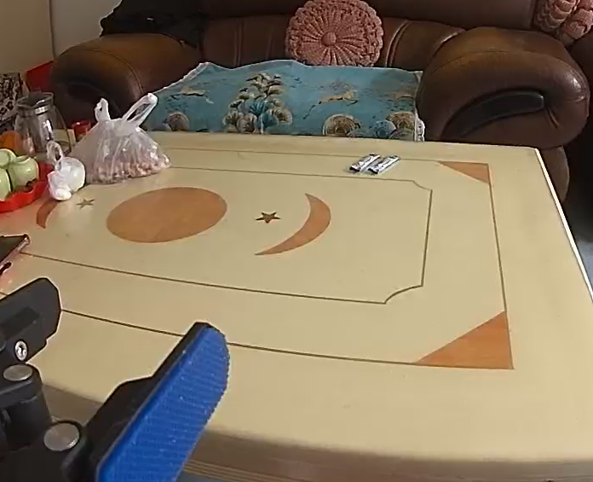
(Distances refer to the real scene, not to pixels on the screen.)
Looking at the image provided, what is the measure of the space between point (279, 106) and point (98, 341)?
1.120 metres

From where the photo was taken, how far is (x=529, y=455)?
0.396 metres

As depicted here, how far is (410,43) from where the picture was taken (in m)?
1.815

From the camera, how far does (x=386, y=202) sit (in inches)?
33.15

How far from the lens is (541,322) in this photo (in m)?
0.544

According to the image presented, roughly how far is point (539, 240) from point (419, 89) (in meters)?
0.926

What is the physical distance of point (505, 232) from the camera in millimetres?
724

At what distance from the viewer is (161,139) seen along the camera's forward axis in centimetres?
119.6

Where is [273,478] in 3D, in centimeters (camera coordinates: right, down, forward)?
(-3.3, 22.7, 47.2)

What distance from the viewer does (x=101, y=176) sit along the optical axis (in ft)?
3.245

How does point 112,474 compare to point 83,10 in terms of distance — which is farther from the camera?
point 83,10

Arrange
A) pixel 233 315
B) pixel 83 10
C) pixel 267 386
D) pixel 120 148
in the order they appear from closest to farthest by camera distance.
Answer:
1. pixel 267 386
2. pixel 233 315
3. pixel 120 148
4. pixel 83 10

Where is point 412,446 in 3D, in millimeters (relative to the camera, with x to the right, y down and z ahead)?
(93, 182, 428)

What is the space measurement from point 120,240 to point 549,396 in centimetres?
63.3

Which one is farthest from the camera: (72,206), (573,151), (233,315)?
(573,151)

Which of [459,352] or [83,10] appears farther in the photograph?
[83,10]

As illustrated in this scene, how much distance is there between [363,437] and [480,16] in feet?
5.887

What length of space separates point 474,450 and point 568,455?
0.274 ft

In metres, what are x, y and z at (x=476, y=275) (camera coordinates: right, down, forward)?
(0.228, 0.046, 0.641)

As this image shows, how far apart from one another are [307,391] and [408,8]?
5.728ft

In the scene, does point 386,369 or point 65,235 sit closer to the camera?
point 386,369

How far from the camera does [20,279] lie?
0.701 meters

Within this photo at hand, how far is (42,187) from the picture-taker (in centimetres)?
93.7
